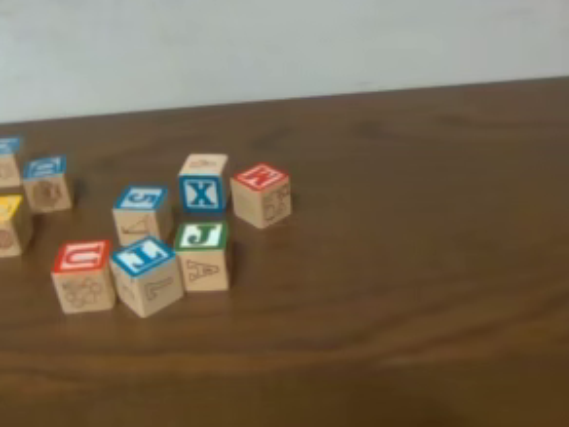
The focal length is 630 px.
Prompt: Any idea how wide the cube at [145, 262] is?
Response: 0.039 m

Prompt: Give me the range from the camera to the cube at [145, 262].
Response: 0.356 m

